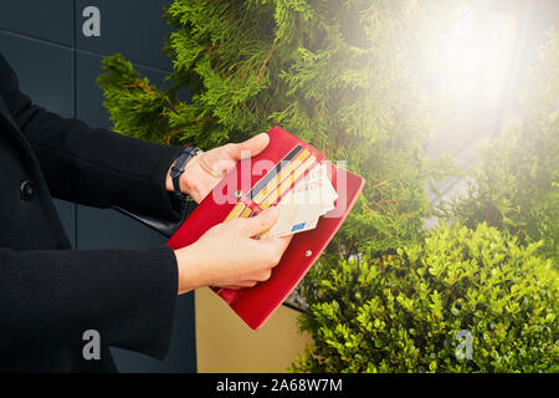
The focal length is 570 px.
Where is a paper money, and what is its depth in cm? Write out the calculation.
Location: (304, 204)
Edges: (271, 236), (328, 178)
Size in the image = sqrt((328 - 271)**2 + (236 - 178)**2) = 81 px
Real size ~ 7.9 cm
Depth = focal length * real size / size in the image = 570 * 7.9 / 81 = 55.6 cm
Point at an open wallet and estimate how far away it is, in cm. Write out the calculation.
Location: (265, 194)
Edges: (230, 306), (304, 142)
Size in the image = sqrt((304 - 230)**2 + (306 - 142)**2) = 180 px
Real size ~ 18.2 cm
Depth = focal length * real size / size in the image = 570 * 18.2 / 180 = 57.6 cm
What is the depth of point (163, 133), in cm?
94.4
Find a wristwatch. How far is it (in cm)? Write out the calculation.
Location: (181, 167)
Edges: (175, 193), (189, 147)
Size in the image = sqrt((189 - 175)**2 + (193 - 147)**2) = 48 px
Real size ~ 5.4 cm
Depth = focal length * real size / size in the image = 570 * 5.4 / 48 = 64.1 cm
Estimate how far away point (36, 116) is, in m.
0.661
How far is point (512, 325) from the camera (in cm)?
71.3
